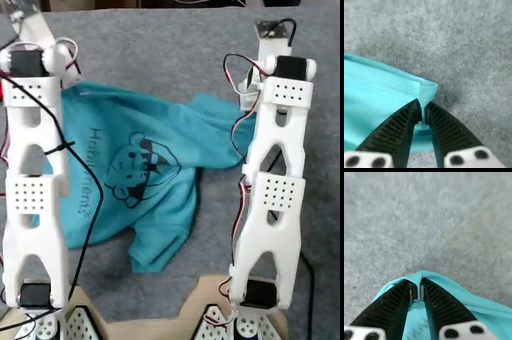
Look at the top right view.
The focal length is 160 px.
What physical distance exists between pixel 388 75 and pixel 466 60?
8.1 cm

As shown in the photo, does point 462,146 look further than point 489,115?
No

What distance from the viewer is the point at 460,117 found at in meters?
0.18

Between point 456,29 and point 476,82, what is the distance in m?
0.06

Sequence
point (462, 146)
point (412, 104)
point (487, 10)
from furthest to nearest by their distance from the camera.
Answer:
1. point (487, 10)
2. point (412, 104)
3. point (462, 146)

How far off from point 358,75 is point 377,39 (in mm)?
41

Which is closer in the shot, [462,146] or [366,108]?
[462,146]

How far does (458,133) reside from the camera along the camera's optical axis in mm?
94

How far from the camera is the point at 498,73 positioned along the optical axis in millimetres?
167

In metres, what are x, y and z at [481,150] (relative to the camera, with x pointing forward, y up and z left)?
(0.078, -0.032, -0.026)

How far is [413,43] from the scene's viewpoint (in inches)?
6.41

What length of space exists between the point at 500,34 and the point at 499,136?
0.374 feet

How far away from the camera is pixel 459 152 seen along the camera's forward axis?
78 millimetres

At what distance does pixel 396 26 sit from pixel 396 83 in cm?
5.8

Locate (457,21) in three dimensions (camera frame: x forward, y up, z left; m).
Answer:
(0.156, 0.062, -0.029)

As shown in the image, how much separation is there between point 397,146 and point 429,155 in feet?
0.40

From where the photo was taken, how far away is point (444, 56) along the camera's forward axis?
0.16 m

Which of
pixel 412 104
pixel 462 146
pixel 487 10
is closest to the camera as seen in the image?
pixel 462 146

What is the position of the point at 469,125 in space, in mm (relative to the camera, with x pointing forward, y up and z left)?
(182, -47, -48)

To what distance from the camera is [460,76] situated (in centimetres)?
16.9

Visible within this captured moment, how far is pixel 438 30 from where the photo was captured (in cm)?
15.8

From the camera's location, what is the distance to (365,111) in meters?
0.16

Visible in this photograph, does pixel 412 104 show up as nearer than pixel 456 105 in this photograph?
Yes
